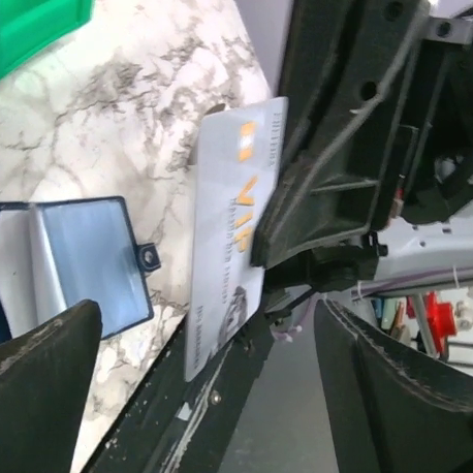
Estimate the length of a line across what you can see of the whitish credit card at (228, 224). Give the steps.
Physical size: about 8.3 cm
Opposite edges: (210, 357), (244, 107)
Size in pixels = sqrt((244 - 210)^2 + (357 - 107)^2) = 252 px
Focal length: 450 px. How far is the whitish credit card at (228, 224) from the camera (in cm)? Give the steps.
Distance = focal length * physical size / size in pixels = 450 * 8.3 / 252 = 14.8 cm
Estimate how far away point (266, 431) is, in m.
0.497
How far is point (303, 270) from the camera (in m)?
0.487
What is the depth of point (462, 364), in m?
2.563
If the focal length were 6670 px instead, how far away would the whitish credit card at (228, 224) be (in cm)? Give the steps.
Distance = focal length * physical size / size in pixels = 6670 * 8.3 / 252 = 219.7 cm
